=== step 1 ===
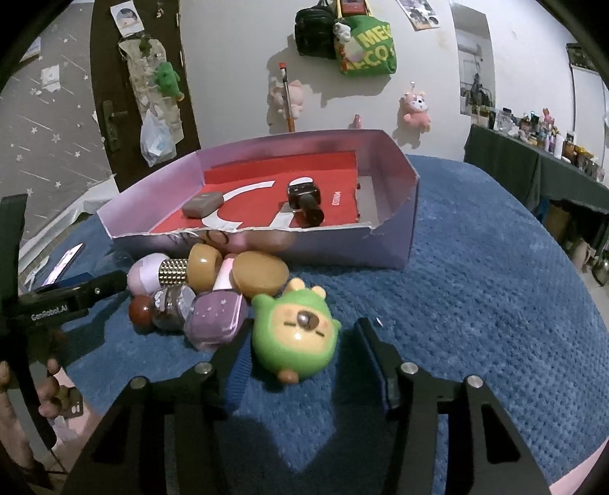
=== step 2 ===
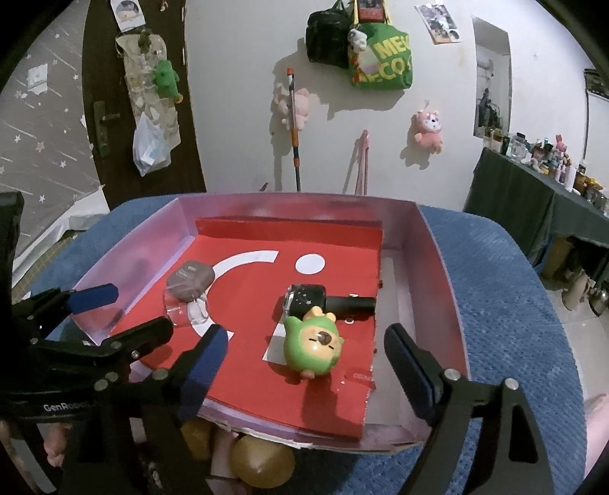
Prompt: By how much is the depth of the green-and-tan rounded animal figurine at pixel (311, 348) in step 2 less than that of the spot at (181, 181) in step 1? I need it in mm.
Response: 183 mm

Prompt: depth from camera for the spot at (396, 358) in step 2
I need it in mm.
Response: 91 mm

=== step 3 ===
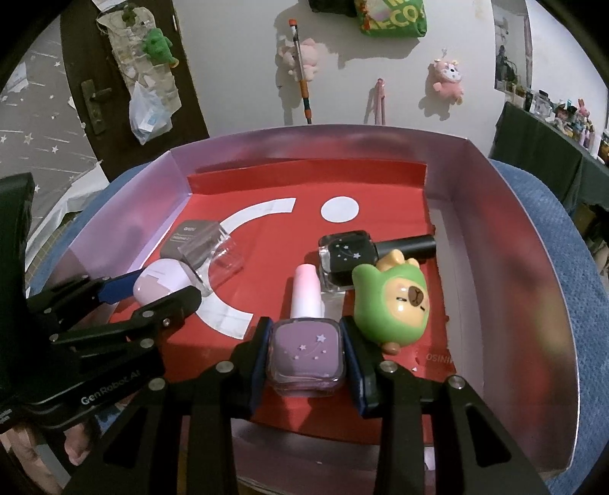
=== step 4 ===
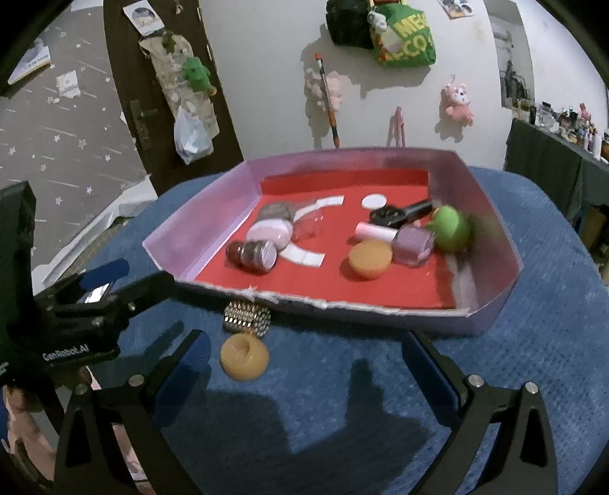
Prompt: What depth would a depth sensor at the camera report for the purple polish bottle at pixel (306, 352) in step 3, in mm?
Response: 99 mm

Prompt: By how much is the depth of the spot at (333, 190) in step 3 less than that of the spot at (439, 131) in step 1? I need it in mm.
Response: 919 mm

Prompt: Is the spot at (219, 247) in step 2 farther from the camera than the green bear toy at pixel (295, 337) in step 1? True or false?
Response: true

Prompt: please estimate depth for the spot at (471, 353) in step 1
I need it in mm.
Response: 100 mm

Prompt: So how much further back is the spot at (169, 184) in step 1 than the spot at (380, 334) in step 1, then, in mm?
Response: 179 mm

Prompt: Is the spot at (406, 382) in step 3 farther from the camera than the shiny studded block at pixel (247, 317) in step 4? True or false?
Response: false

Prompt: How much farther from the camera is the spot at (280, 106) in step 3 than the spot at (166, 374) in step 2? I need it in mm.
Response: 1037 mm

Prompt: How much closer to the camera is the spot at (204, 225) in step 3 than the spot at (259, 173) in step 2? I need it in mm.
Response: 1222 mm

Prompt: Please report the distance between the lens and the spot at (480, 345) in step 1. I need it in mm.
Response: 101 mm

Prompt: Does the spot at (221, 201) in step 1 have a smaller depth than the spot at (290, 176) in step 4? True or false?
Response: true

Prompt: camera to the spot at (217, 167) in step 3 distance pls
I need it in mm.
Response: 229 mm

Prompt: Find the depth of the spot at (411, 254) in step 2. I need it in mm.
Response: 227 mm

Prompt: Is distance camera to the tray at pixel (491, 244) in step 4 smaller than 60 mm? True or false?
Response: false

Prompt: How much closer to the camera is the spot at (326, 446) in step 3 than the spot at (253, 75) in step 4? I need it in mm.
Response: 985 mm

